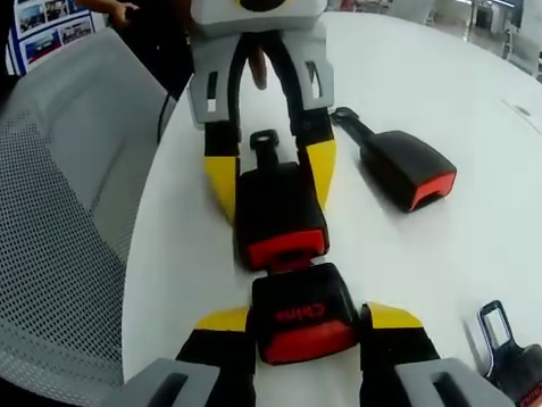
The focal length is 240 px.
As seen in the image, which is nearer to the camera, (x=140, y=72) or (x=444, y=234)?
(x=444, y=234)

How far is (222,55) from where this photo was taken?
131 mm

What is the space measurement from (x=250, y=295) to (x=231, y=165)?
83 millimetres

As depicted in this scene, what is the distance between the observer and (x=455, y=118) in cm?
22.5

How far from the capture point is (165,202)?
7.86 inches

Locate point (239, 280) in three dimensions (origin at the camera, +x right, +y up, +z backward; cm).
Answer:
(-2.0, -4.7, -14.1)

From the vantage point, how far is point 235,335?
8.2 cm

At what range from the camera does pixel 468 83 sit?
30.8 centimetres

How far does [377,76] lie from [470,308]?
1.196 ft

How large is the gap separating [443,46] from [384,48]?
318 millimetres

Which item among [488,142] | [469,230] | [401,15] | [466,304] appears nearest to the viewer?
[466,304]

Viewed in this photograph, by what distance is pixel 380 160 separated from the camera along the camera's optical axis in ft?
0.53

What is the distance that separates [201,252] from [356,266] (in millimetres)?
102

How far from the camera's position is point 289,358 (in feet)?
0.30

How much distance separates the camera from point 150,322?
0.13m

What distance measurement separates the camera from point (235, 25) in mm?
112

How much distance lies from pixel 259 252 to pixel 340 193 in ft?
0.27

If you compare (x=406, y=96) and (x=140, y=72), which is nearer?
(x=406, y=96)

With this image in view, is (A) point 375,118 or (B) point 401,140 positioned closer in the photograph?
(B) point 401,140

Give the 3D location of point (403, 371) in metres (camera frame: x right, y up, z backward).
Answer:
(0.037, -0.049, -0.049)

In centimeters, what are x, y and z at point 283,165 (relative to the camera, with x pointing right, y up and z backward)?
(0.9, 2.8, -17.2)

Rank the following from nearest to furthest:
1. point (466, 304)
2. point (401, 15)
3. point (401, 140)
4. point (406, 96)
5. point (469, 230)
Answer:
point (466, 304)
point (469, 230)
point (401, 140)
point (406, 96)
point (401, 15)

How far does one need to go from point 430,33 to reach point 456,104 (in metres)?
0.76
